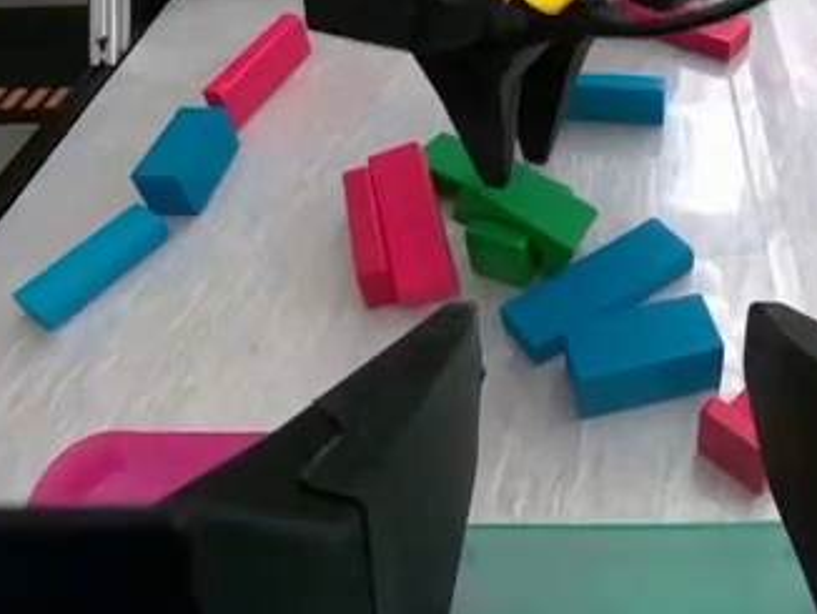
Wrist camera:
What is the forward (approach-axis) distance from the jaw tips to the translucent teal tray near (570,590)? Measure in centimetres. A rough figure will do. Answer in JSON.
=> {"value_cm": 10}
